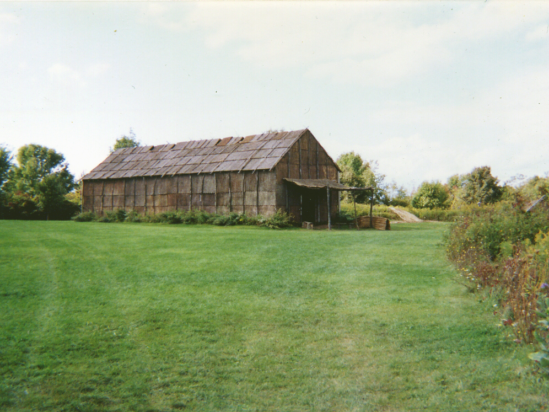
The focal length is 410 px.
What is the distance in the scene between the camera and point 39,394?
418 cm

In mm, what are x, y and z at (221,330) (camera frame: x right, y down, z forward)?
(-767, 1818, 5993)

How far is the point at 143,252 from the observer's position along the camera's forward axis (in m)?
12.1

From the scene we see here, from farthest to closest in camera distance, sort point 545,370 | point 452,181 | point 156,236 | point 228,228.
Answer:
point 452,181, point 228,228, point 156,236, point 545,370

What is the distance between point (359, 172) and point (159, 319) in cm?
4113

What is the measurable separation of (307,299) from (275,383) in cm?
303

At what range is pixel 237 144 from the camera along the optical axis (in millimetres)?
29931

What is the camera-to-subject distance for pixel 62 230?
64.6 feet

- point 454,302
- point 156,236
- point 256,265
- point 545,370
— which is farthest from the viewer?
point 156,236

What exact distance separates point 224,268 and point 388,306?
4362 millimetres

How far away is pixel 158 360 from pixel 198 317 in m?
1.52

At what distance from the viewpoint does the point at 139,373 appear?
4673mm

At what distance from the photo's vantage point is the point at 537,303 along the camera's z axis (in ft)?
14.0

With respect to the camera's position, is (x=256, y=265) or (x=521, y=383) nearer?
(x=521, y=383)

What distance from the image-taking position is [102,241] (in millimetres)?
14924

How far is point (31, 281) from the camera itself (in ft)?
27.2

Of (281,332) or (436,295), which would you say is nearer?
(281,332)

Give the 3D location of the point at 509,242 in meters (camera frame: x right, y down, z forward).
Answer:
(4.29, 0.66, 7.21)

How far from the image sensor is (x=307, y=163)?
2809 cm

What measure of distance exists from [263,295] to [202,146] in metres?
25.6

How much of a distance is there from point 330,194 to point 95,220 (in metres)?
19.1

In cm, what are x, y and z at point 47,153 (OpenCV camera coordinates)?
(-1936, -453, 3569)

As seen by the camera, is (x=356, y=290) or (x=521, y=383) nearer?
(x=521, y=383)
